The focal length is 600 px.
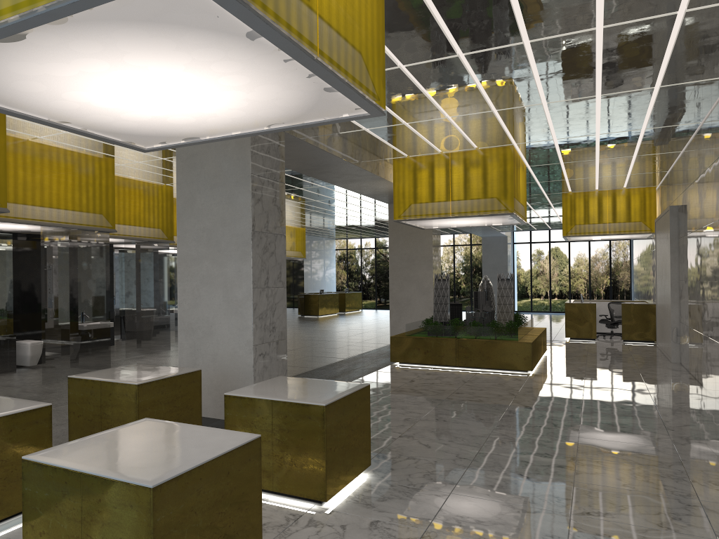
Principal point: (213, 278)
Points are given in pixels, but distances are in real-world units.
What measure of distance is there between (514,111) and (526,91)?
135cm

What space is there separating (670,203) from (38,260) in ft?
65.5

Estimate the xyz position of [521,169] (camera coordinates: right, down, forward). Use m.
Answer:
(8.73, -3.09, 16.98)

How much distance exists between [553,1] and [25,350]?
14.6 meters

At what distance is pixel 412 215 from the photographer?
16673mm

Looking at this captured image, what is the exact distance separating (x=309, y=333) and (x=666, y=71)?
1900cm

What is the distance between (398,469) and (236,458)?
12.7 ft

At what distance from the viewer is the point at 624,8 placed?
24.8ft

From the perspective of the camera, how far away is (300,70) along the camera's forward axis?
15.5 ft

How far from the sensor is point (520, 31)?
8369mm

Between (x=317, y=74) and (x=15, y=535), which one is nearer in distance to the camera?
(x=317, y=74)

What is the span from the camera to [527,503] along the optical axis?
6640 millimetres

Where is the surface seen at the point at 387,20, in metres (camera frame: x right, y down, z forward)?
(2.29, -3.39, 7.85)

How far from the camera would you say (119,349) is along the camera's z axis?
71.5 feet

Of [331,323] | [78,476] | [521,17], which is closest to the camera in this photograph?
[78,476]

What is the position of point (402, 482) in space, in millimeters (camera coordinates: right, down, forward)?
(2309, 2505, 7359)

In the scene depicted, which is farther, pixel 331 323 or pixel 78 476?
pixel 331 323

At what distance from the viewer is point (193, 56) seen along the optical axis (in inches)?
173

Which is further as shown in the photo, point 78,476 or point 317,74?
point 317,74

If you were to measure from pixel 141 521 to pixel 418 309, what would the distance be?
65.9 ft

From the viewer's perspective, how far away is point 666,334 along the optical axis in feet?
61.4

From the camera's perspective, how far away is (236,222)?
10.6 meters

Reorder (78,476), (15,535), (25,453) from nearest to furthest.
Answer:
(78,476) < (15,535) < (25,453)
